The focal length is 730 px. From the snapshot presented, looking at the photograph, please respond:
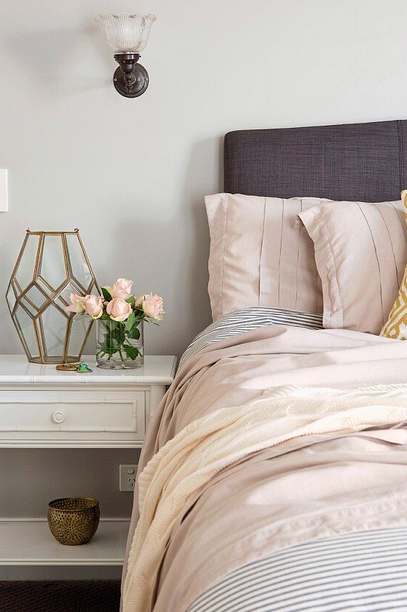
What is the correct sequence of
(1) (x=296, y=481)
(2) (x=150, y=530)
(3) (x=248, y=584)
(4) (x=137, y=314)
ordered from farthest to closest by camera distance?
(4) (x=137, y=314) → (2) (x=150, y=530) → (1) (x=296, y=481) → (3) (x=248, y=584)

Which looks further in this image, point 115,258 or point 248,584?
point 115,258

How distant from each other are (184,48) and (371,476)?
5.70ft

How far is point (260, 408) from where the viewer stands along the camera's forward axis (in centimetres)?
111

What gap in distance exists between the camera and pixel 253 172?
2.23 meters

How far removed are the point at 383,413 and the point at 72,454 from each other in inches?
58.1

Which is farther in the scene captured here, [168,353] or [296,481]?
[168,353]

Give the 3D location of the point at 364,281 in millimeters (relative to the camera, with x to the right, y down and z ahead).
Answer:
(420, -65, 1915)

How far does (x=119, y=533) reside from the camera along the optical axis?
2123mm

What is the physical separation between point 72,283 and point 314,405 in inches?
49.9

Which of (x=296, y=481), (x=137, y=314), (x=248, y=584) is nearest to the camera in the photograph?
(x=248, y=584)

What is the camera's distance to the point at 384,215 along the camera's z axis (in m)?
2.02

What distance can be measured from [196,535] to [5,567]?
5.60 ft

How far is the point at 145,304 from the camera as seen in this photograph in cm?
203

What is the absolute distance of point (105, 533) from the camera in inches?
83.9

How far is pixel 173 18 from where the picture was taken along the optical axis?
2.26 meters

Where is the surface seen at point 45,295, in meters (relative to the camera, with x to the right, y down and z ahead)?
(-0.47, -0.03, 2.22)

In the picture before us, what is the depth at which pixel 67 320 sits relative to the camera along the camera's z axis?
7.12 feet

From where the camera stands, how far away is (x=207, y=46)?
2.27 m

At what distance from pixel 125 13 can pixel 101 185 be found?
1.69ft

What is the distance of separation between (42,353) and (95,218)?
0.46m

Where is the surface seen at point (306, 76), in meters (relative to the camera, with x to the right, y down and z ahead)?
(0.32, -0.70, 2.28)

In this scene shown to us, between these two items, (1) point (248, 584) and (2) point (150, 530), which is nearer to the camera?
(1) point (248, 584)
